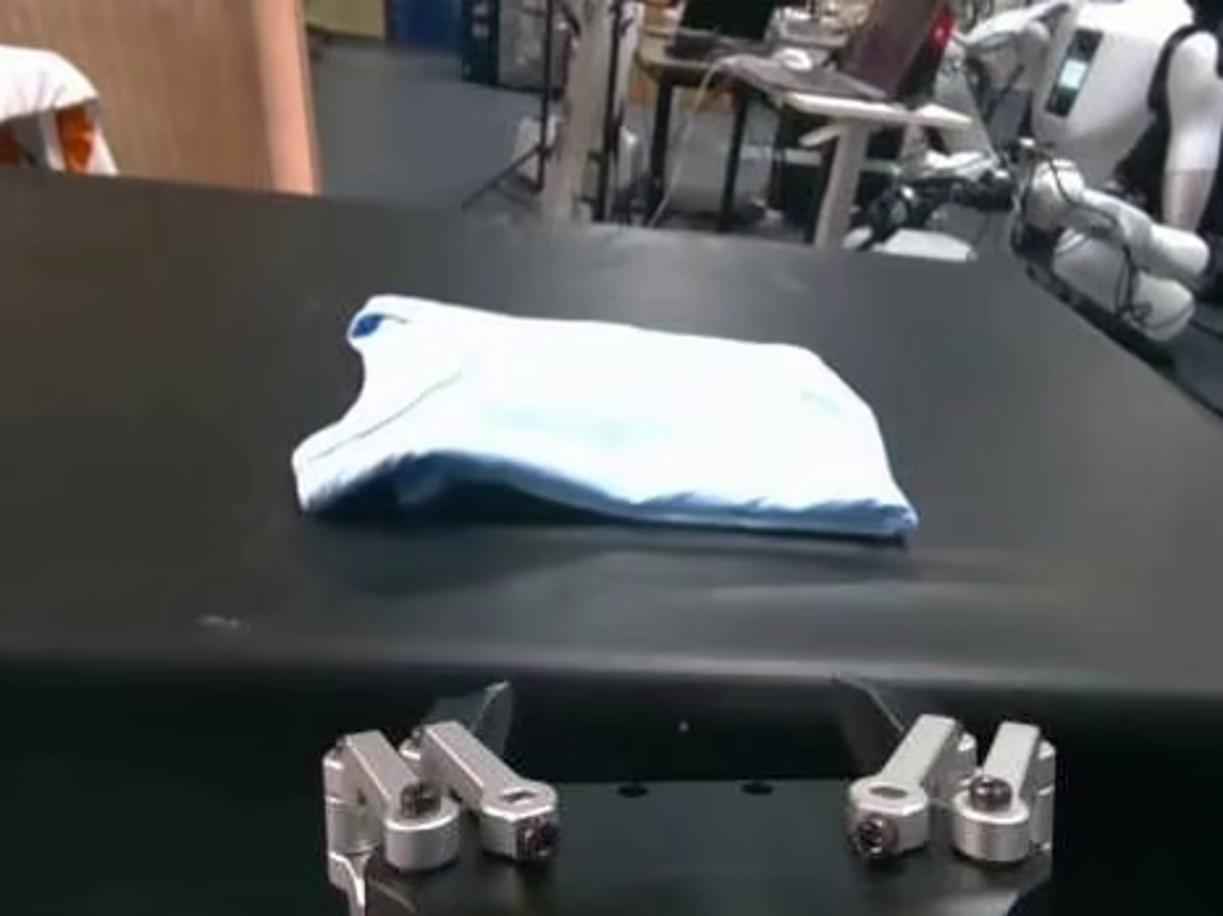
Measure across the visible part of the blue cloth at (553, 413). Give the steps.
True size ≈ 27.1 cm
Edges: (355, 404), (877, 428)
Size in the image = √((877 − 355)² + (428 − 404)²) = 523 px
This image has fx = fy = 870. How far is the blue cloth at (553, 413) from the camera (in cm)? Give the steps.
Depth = focal length × true size ÷ size in the image = 870 × 27.1 ÷ 523 = 45.1 cm
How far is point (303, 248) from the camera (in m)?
0.662
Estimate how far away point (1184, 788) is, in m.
0.359
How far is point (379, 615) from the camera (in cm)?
33.8
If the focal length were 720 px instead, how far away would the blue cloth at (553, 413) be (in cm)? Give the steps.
Depth = focal length × true size ÷ size in the image = 720 × 27.1 ÷ 523 = 37.3 cm
